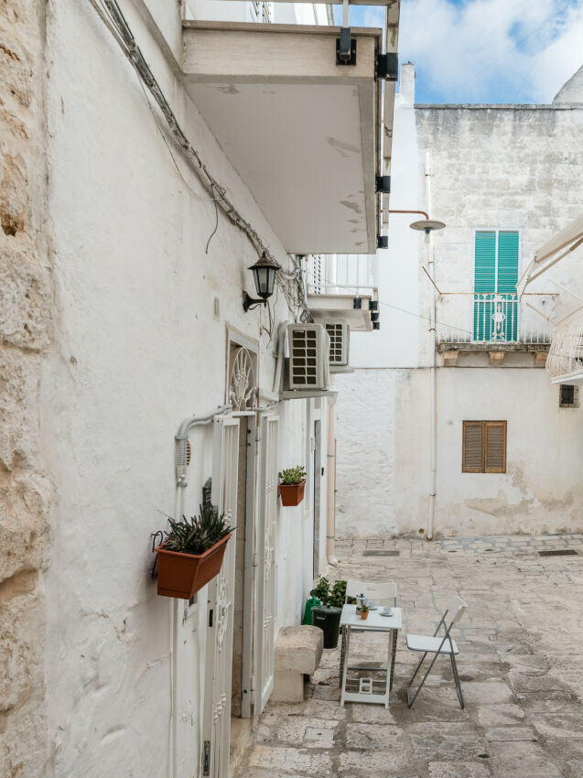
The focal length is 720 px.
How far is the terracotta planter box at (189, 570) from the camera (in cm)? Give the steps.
Edge pixels: (156, 552), (225, 552)
Physical size: about 29.0 cm
Size in pixels = 225 - 156 = 69 px
Depth = focal length * physical size / size in pixels = 720 * 29.0 / 69 = 302.6 cm
